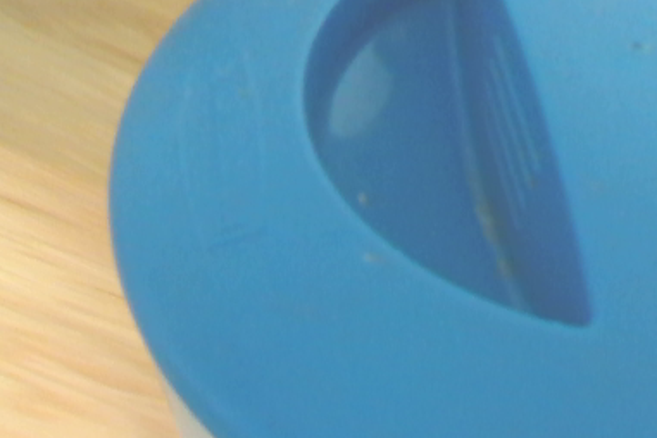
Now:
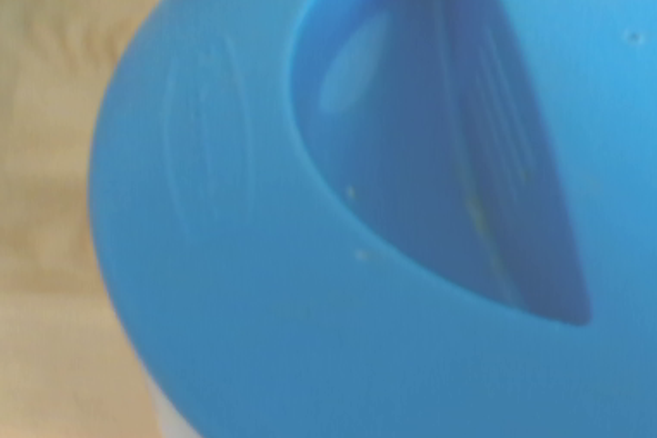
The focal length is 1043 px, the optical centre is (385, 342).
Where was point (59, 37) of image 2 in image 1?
out of view
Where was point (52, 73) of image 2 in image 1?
out of view
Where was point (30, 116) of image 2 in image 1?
out of view
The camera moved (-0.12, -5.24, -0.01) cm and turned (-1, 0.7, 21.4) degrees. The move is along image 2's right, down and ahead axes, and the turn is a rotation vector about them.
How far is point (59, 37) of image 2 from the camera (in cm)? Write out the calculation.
Match in image 1: out of view, so can't triangulate
Estimated depth ≈ 46.5 cm
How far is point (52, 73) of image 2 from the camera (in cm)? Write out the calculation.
Match in image 1: out of view, so can't triangulate
Estimated depth ≈ 46.0 cm
